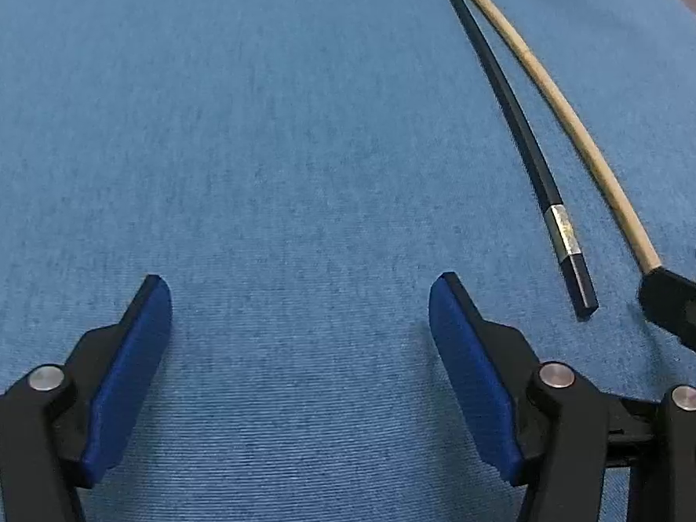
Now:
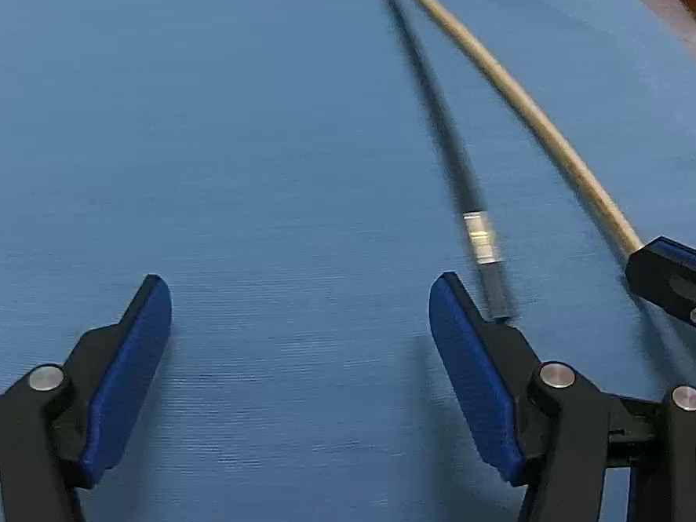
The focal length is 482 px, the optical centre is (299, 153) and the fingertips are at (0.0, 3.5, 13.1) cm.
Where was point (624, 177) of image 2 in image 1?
[667, 176]
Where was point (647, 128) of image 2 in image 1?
out of view
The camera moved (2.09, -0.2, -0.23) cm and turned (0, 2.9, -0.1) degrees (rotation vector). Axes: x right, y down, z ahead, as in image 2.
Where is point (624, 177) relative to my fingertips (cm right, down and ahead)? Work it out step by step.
Match in image 1: (667, 176)
Lens distortion: too large to triangulate
Depth by eye ≈ 18.2 cm
Right of the camera ≈ 14.7 cm
Down from the camera ≈ 1.1 cm
From the fingertips = (right, down, depth) - fingertips = (14.7, 1.1, 18.2) - (0.0, 3.5, 13.1) = (14.7, -2.4, 5.1) cm
Would closing now pinch that exact spot? no
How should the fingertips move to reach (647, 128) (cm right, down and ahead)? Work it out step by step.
Match in image 1: out of view, so can't triangulate
Depth by eye ≈ 20.9 cm
Right of the camera ≈ 18.7 cm
Down from the camera ≈ -1.4 cm
From the fingertips = (right, down, depth) - fingertips = (18.7, -1.4, 20.9) - (0.0, 3.5, 13.1) = (18.7, -4.9, 7.8) cm
Would closing now pinch that exact spot? no
